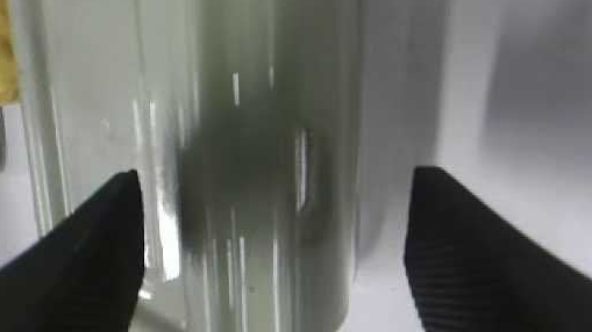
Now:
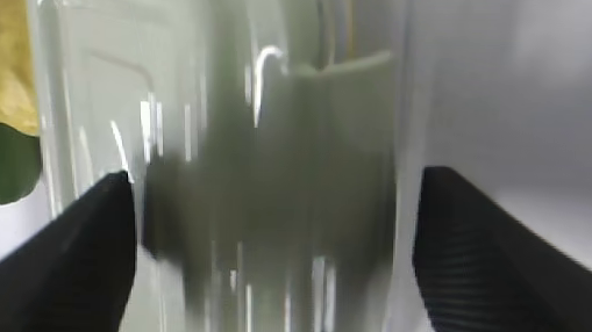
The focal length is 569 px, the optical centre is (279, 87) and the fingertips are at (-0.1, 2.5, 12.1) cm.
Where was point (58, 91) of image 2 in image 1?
[37, 29]
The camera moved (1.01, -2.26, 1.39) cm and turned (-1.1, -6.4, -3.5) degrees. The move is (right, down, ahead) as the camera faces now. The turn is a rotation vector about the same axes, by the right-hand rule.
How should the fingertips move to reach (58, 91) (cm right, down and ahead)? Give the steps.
Same point in image 1: (37, 29)
Lens distortion: small
Without the rotation = (37, 29) rotated by (1.1, 6.4, 3.5) degrees = (113, 8)
Disparity in y = 8 − 91 = -83 px
Pixels from centre = 8 − 87 = -79 px
Depth = (focal length × move down − pixels from centre × move ahead) ÷ disparity = (569 × (-2.26) − (-79) × 1.39) ÷ (-83) = (-1285.94 − (-109.81)) ÷ (-83) = -1176.13 ÷ (-83) = 14.2 cm
Right of the camera = (x − centre x) × depth ÷ focal length = (58 − 279) × 14.2 ÷ 569 = -5.5 cm
Down from the camera = (y − centre y) × depth ÷ focal length = (91 − 87) × 14.2 ÷ 569 = 0.1 cm
From the fingertips = (right, down, depth) − fingertips = (-5.5, 0.1, 14.2) − (-0.1, 2.5, 12.1) = (-5.4, -2.4, 2.1) cm
Would closing now pinch that exact spot? no
